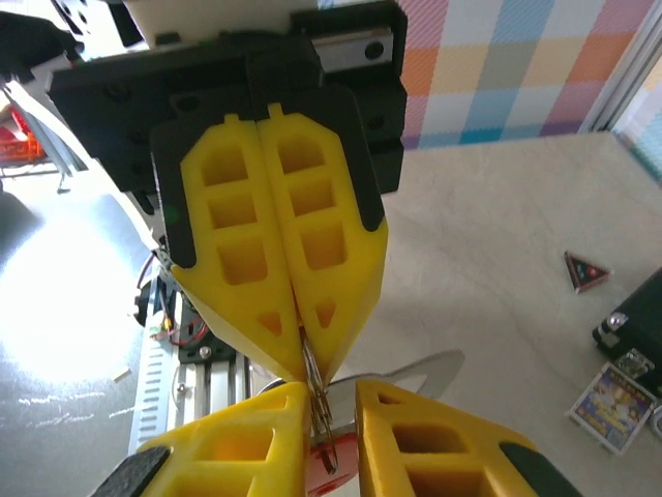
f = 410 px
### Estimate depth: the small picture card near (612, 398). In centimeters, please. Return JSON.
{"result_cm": 45.9}

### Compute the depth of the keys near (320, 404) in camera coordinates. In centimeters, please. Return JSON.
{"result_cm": 8.8}

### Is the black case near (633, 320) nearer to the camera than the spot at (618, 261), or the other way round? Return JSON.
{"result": "black case near (633, 320)"}

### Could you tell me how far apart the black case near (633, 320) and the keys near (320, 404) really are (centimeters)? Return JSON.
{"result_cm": 51.8}

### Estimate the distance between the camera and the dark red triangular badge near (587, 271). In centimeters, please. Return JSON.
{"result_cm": 57.6}

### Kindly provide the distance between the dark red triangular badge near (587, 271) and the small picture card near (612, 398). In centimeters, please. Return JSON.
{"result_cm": 18.7}

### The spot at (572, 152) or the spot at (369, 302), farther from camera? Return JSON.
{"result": "spot at (572, 152)"}

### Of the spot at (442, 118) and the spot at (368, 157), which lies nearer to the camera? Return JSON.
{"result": "spot at (368, 157)"}

